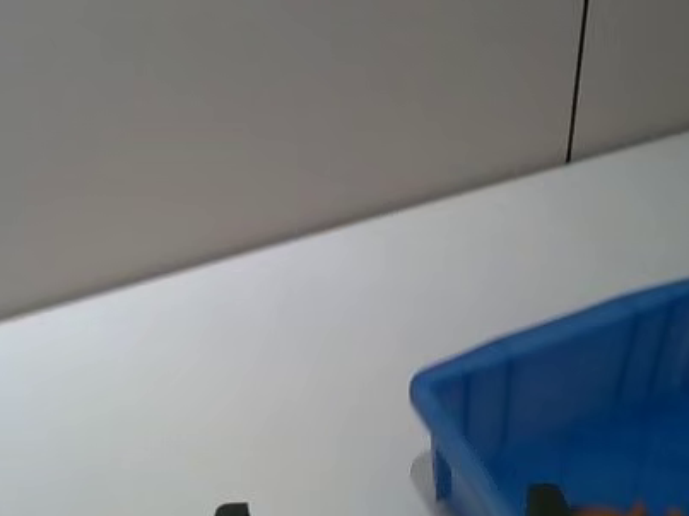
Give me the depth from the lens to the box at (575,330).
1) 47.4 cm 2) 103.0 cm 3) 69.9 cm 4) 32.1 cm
4) 32.1 cm
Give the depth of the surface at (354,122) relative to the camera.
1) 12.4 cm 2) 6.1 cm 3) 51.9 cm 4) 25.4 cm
3) 51.9 cm
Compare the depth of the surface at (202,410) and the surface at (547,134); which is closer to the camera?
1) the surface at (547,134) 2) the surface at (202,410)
2) the surface at (202,410)
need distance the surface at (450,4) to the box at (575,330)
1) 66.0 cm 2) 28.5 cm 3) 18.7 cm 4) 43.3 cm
2) 28.5 cm
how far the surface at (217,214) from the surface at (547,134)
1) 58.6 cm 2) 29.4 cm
2) 29.4 cm
